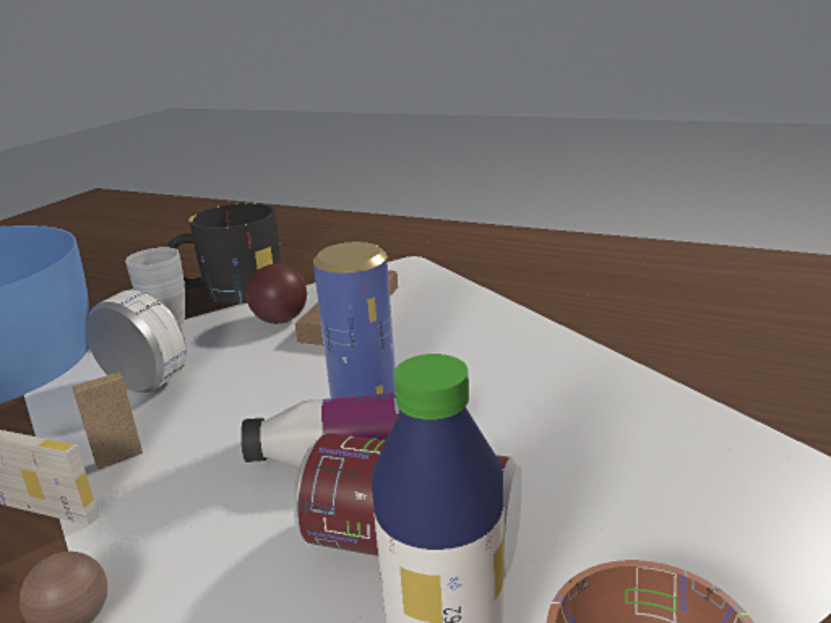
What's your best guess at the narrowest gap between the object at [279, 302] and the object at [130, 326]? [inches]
3.9
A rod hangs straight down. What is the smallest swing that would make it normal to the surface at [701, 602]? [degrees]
74
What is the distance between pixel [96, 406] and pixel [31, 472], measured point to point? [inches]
2.4
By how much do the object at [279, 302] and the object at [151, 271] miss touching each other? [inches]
2.6
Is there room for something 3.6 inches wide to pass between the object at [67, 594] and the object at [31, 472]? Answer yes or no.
no
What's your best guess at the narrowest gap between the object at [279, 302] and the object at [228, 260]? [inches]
1.2
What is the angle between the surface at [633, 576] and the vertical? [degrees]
13
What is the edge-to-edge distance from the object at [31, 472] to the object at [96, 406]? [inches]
1.6
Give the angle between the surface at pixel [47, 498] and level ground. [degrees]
90
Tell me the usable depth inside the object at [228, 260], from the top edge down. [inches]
3.4
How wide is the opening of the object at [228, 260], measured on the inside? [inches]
3.3
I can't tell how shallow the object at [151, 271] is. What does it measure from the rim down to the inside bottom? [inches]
2.7
